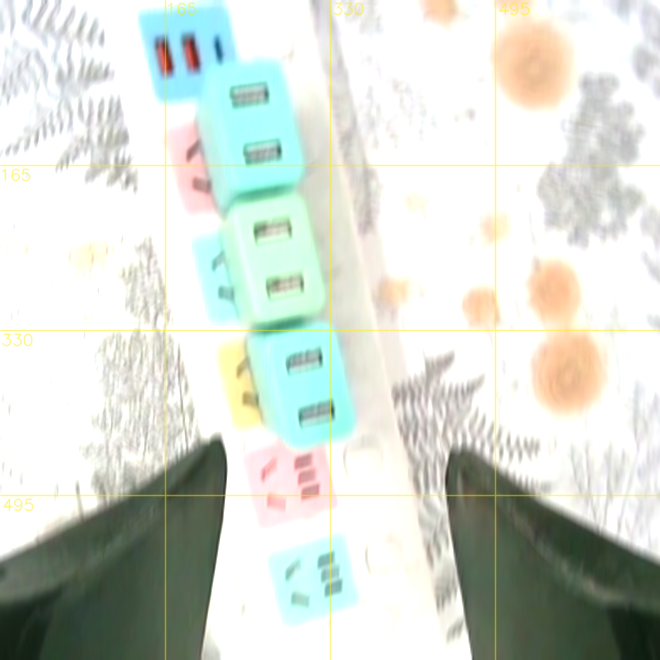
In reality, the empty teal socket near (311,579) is 3.4 cm wide.
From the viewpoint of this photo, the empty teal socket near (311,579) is 26.8 cm away.
